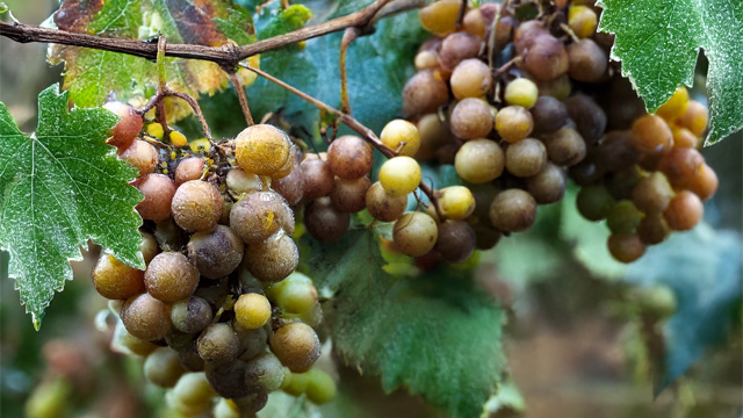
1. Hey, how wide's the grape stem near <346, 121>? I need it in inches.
0.1
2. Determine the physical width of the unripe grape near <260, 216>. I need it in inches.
0.6
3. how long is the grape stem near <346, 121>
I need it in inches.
2.5
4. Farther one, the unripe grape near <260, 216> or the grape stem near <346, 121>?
grape stem
